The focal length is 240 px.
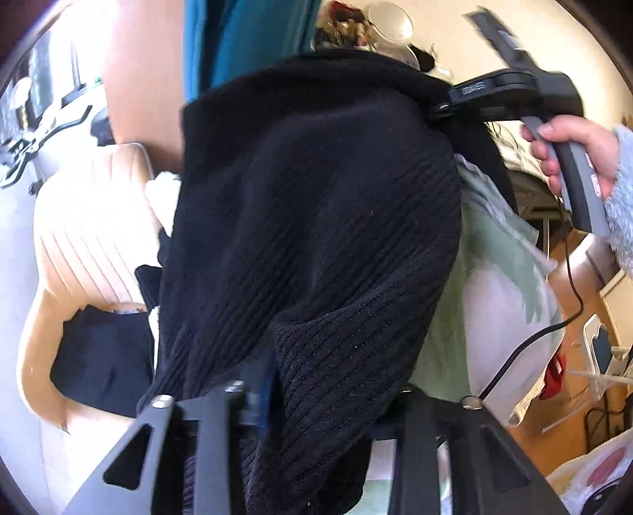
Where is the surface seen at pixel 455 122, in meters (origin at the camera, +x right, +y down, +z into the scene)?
(0.110, -0.116, 0.142)

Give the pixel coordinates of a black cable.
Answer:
[553, 328]

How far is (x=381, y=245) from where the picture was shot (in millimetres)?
101

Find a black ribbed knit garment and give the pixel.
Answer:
(316, 222)

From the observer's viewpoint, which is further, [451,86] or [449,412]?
[451,86]

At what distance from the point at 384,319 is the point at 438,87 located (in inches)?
7.22

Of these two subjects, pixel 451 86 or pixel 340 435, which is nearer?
pixel 340 435

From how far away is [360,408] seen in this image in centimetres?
6.8

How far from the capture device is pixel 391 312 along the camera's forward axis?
84mm

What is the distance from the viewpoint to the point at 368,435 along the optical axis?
6.6 cm

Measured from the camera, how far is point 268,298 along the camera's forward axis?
11.7 centimetres

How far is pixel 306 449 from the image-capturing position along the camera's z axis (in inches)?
2.46

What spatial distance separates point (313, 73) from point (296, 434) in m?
0.237

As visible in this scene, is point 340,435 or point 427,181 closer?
point 340,435

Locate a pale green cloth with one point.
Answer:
[494,285]

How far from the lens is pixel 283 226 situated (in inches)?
5.07

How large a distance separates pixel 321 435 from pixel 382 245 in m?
0.077

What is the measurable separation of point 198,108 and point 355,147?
6.10 inches

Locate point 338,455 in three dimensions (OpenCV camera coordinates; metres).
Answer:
(0.007, 0.060, 0.061)

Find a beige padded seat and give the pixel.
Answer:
(79, 237)

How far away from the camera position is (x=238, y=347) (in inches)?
4.42
